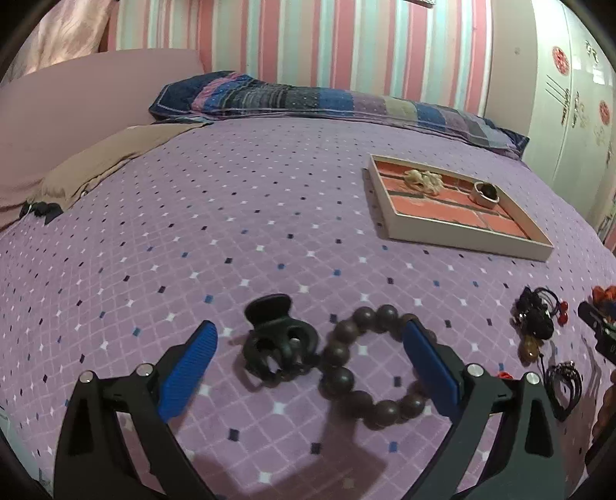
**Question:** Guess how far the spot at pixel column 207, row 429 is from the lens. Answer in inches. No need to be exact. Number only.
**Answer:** 4

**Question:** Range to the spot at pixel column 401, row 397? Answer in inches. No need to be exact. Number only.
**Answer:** 5

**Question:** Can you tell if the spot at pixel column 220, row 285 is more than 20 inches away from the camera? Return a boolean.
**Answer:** false

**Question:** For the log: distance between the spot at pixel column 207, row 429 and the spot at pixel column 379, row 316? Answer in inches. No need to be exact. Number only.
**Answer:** 6

